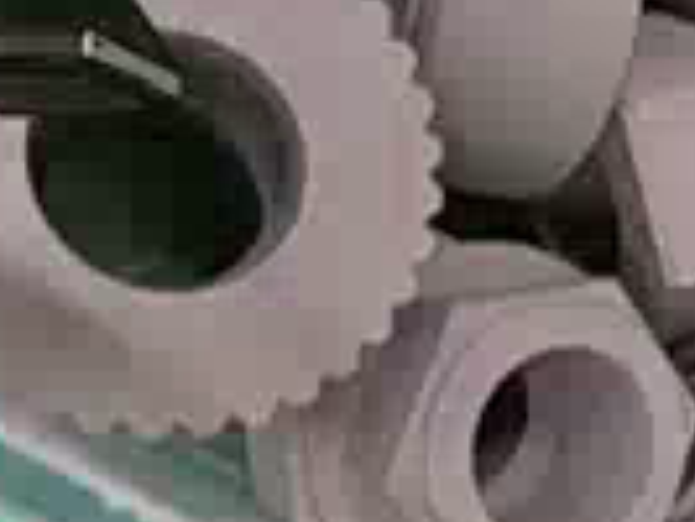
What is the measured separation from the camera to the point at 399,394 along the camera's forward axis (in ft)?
0.867

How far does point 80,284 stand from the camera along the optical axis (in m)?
0.226

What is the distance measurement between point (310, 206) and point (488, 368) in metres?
0.055

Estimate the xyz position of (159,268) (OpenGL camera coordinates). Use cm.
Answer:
(-4.7, -0.3, -32.7)

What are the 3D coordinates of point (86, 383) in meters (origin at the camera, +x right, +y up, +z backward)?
(-0.046, -0.023, -0.225)

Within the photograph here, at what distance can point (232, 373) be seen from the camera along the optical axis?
0.232m

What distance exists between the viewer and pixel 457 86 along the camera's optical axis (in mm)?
271

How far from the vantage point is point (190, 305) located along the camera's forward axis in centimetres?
23.1

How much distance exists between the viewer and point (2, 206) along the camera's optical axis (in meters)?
0.224

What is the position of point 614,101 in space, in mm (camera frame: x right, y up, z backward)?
(65, 40, -277)

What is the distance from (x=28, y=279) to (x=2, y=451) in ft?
0.127

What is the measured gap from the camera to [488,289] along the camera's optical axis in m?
0.279

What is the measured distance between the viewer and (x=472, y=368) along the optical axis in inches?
9.99

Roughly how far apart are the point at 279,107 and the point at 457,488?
90mm

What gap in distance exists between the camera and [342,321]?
0.774 feet

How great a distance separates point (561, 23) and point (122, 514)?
146mm
